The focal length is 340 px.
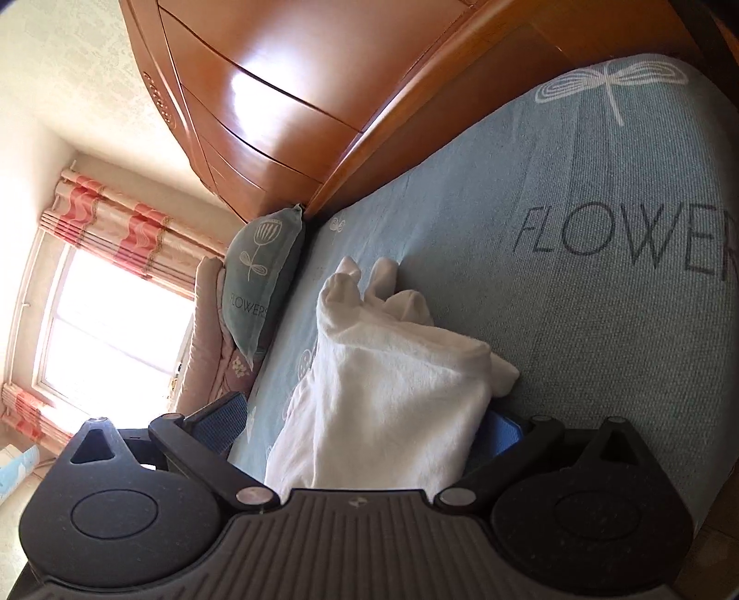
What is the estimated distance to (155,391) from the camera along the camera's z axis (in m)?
2.544

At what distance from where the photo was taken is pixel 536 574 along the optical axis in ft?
0.115

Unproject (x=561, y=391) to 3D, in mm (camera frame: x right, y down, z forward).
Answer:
(66, 24, 95)

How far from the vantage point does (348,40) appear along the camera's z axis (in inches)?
8.84

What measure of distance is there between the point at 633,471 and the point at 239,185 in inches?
43.45

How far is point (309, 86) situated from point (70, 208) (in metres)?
2.947

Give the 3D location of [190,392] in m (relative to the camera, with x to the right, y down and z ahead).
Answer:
(-0.535, 0.241, 0.997)

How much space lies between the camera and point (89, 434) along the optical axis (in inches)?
2.63

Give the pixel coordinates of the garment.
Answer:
(393, 393)

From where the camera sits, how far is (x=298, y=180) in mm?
656

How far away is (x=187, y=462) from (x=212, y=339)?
3.376ft

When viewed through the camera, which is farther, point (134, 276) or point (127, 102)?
point (134, 276)

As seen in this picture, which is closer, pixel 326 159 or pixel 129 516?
pixel 129 516

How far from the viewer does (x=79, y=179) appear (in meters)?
1.978

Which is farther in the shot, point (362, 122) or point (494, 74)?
point (362, 122)

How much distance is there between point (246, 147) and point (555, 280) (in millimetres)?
657

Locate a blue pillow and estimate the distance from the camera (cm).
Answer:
(261, 282), 85.4 cm

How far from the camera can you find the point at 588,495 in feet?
0.160

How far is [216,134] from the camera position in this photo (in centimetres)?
62.5
